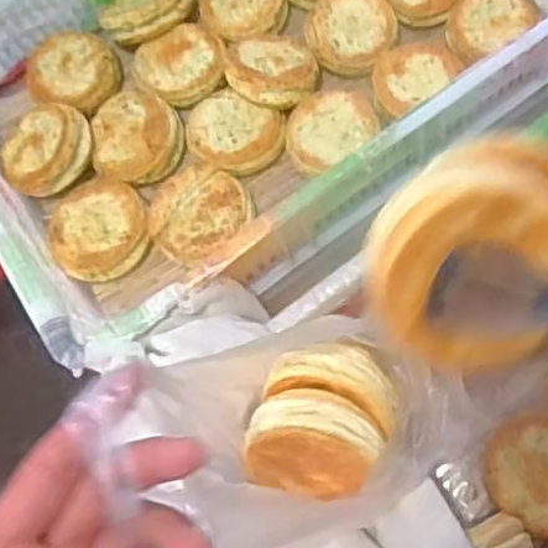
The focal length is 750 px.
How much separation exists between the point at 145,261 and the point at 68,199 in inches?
4.02

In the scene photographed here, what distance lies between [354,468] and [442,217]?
0.254m

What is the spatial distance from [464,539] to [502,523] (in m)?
0.056

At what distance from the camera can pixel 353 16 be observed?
78.6 cm

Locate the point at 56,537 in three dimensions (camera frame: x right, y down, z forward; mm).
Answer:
(-81, 99, 318)

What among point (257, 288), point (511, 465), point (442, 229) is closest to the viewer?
point (442, 229)

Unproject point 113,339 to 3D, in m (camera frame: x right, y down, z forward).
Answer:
(-0.127, 0.050, 0.642)

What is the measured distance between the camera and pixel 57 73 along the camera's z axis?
83.9 centimetres

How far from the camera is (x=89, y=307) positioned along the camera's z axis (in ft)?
2.502

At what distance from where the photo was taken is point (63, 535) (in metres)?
0.321

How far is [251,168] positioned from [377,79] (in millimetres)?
159

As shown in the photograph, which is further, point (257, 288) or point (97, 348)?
point (257, 288)

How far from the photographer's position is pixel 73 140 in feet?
2.549

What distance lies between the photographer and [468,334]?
1.110 ft

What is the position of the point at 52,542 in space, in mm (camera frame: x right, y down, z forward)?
(-82, 101, 318)

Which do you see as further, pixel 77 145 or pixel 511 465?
pixel 77 145

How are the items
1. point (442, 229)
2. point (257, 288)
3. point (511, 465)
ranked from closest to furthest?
1. point (442, 229)
2. point (511, 465)
3. point (257, 288)

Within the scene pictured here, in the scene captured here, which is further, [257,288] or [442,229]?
[257,288]

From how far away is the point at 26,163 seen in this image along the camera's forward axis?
31.86 inches

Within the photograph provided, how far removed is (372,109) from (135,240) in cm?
27.0

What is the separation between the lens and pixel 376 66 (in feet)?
2.470

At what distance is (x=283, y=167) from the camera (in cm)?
78.6

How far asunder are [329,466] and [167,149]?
0.399 m
